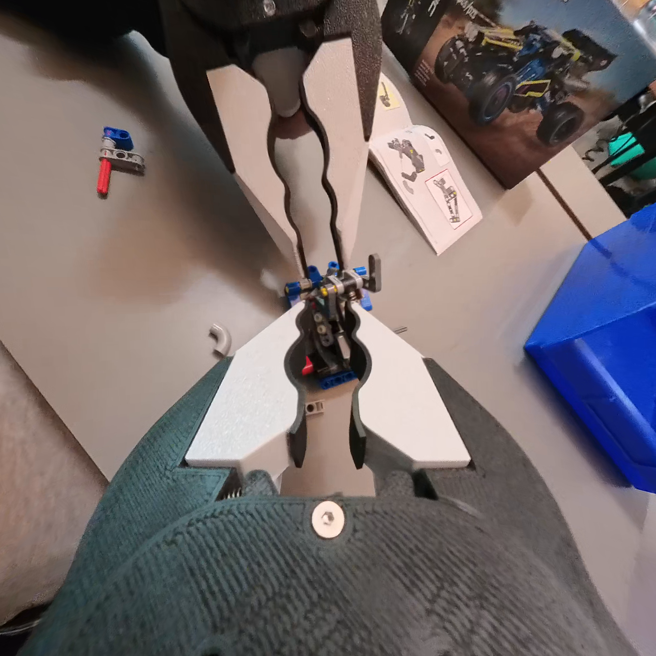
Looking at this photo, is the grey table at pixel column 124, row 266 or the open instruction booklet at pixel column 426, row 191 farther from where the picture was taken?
the open instruction booklet

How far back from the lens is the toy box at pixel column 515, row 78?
around 11.2 inches

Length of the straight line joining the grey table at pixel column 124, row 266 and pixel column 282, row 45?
around 5.6 inches

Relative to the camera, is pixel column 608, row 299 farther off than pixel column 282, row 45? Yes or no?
yes

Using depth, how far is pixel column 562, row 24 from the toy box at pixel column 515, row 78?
around 1.7 inches

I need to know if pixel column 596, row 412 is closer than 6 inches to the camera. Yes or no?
no

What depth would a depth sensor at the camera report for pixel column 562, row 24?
around 9.7 inches

